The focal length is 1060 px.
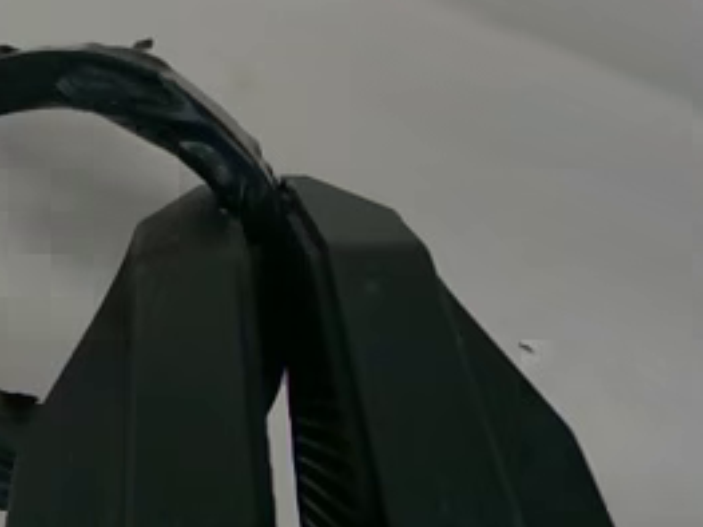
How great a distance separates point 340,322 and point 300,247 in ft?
0.033

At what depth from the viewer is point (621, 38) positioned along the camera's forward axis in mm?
142

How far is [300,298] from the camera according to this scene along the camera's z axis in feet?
0.269

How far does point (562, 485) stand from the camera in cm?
6.9

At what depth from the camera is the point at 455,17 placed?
0.452 ft

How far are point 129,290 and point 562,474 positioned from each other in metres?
0.031

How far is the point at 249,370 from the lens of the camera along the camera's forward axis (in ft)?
0.228

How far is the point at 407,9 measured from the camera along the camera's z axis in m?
0.136

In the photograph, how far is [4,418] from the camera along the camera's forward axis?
0.093m

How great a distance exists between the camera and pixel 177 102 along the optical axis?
0.087 meters

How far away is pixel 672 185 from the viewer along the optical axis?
0.147 metres

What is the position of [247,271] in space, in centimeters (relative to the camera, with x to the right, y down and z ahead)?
(-0.8, 0.1, 7.8)

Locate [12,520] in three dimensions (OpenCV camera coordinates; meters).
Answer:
(-0.020, 0.015, 0.062)

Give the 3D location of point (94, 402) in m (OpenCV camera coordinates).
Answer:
(-0.017, 0.009, 0.068)
